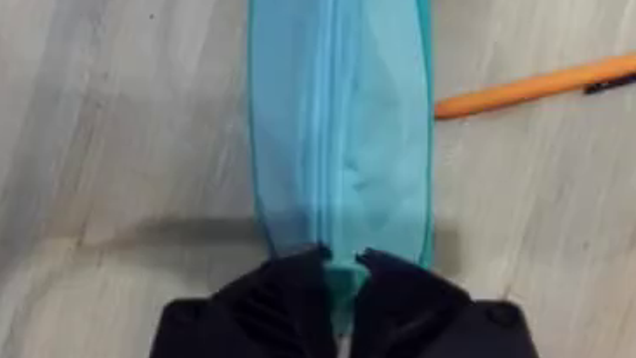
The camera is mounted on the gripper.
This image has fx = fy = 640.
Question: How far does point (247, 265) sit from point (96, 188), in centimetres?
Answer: 8 centimeters

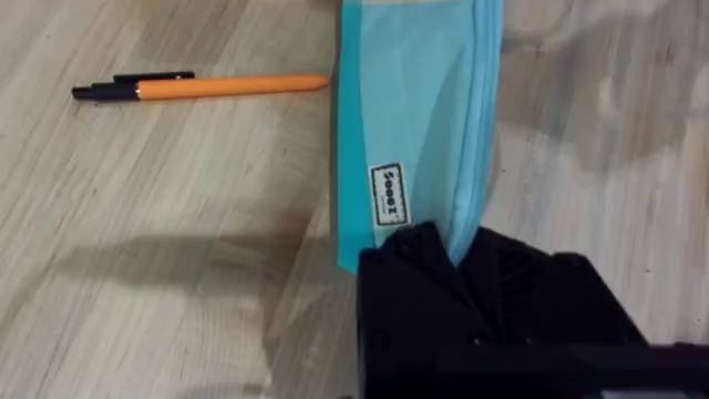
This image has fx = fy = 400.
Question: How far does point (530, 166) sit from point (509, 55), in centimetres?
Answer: 9 centimeters

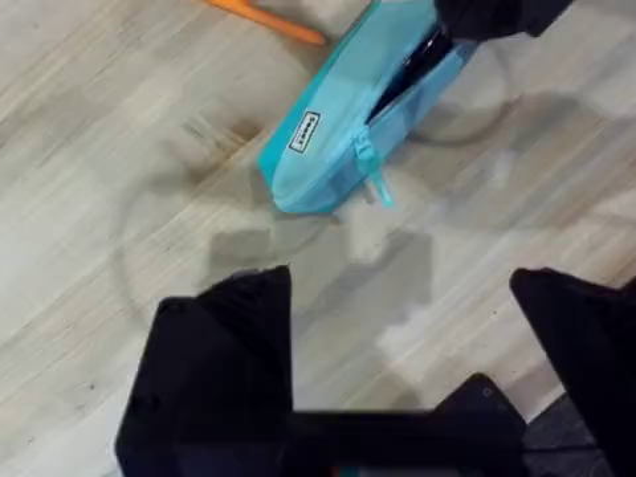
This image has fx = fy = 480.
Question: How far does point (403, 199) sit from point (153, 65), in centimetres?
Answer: 24 centimeters

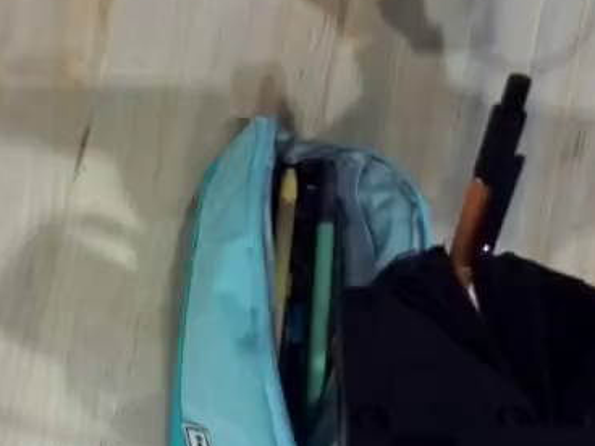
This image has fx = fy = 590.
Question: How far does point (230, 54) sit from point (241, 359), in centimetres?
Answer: 19 centimeters

